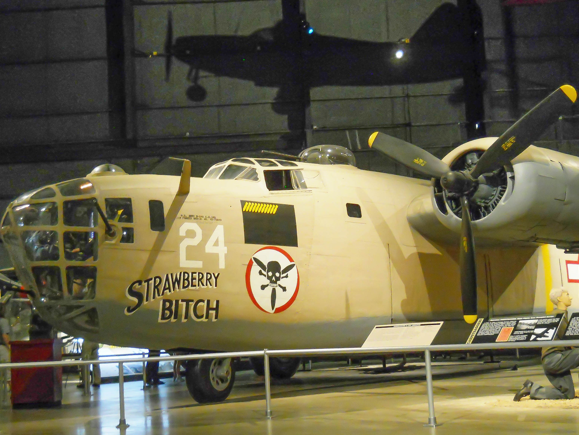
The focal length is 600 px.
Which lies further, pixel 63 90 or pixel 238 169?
pixel 63 90

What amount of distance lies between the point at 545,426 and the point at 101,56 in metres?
20.6

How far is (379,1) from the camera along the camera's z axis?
75.9ft

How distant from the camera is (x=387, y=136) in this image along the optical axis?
11.2 meters

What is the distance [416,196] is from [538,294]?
3314 mm

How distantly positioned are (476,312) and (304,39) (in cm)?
1532

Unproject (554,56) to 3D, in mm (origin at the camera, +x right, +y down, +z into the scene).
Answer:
(10088, -6111, 23147)

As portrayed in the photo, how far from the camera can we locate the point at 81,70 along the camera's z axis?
22297 mm

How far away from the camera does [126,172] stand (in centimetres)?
2199

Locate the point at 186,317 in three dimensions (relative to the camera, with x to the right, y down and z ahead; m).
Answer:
(-1.52, 1.47, 8.89)

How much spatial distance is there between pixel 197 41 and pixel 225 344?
15.8m

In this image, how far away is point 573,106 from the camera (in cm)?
2330

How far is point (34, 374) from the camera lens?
10398 millimetres

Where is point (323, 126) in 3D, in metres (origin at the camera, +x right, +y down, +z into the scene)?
(1.24, -3.35, 22.27)

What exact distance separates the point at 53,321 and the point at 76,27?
55.4 feet

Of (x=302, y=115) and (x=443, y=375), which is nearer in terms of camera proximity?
(x=443, y=375)

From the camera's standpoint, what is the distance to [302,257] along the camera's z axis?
9.87 metres

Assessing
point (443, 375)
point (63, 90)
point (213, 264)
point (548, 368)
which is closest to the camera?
point (548, 368)

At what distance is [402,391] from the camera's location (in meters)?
9.89

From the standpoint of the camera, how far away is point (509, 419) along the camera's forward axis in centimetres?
646

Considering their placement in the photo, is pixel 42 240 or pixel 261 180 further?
pixel 261 180

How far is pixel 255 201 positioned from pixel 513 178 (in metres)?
4.24

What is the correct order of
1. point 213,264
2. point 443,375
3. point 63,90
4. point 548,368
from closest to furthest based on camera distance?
point 548,368
point 213,264
point 443,375
point 63,90
